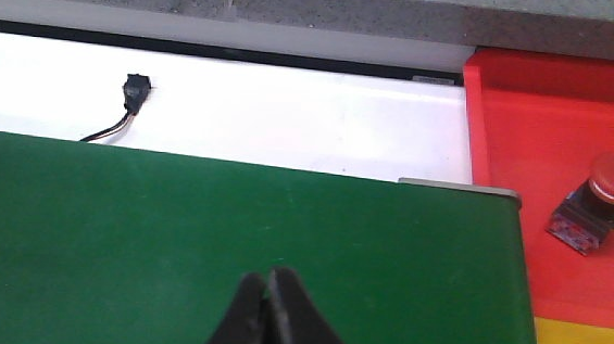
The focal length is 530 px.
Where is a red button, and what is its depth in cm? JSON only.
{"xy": [603, 164], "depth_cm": 35.8}
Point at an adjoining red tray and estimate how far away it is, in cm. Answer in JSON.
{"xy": [540, 109], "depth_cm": 48.8}
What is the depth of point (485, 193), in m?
0.35
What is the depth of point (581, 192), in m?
0.38
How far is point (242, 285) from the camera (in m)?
0.10
